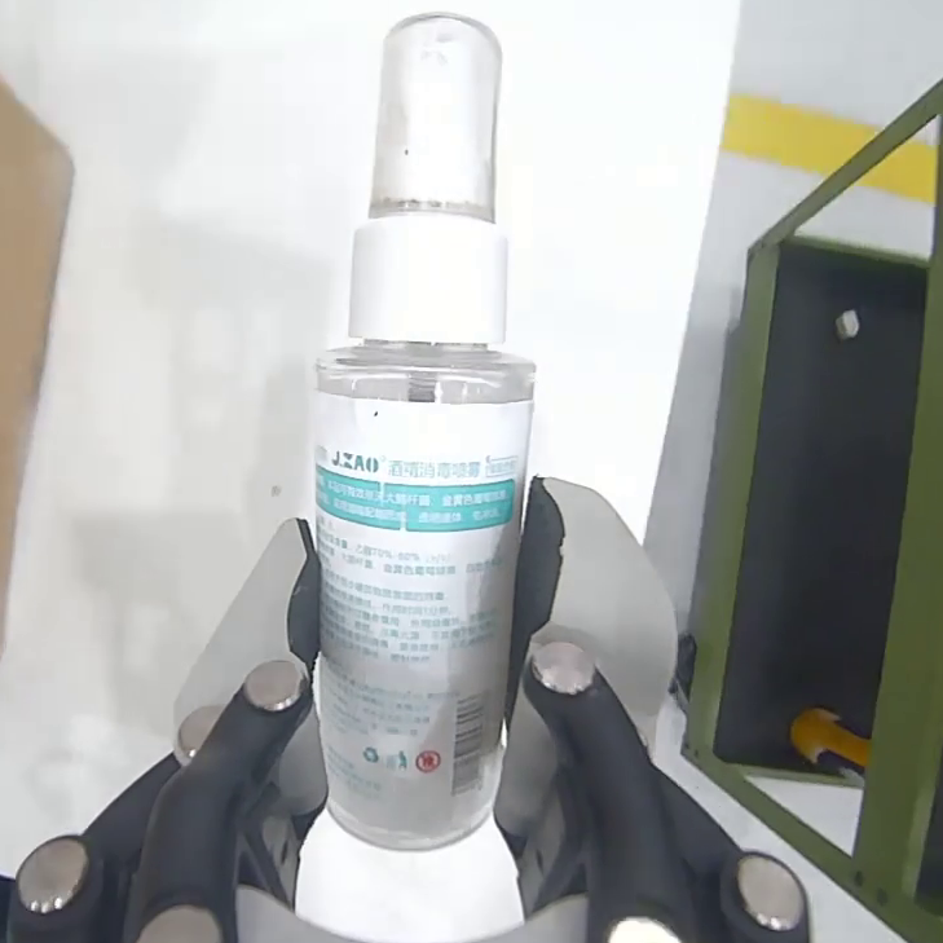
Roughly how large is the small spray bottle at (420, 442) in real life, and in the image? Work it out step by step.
Real size ≈ 15.0 cm
Endpoints: (399, 848), (444, 15)
Apparent size = sqrt((444 - 399)^2 + (848 - 15)^2) = 834 px
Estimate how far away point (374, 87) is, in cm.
26.9
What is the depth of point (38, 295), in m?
0.269
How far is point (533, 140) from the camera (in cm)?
26.8
